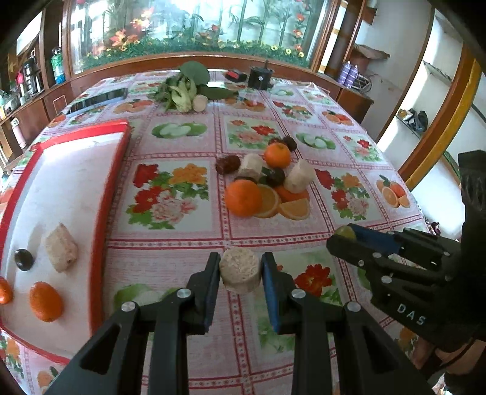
Query: what is distance of the dark fruit at (285, 139) to the camera
Give it in cm. No need to be exact. Don't use digits.
Result: Twenty-six centimetres.
Query: will need to grip the whole orange at (243, 199), how wide is it
Give it in cm. No need to be exact. Don't use digits.
Result: Three centimetres.
Query: Tell me the distance from the viewpoint to the whole orange at (243, 199). Give it in cm. No need to be exact. Don't use digits.
Result: Seventeen centimetres.
Query: How far is the whole orange at (243, 199) away from the dark fruit at (285, 139)? Give it in cm. No need to be exact. Don't use digits.
Result: Fifteen centimetres.
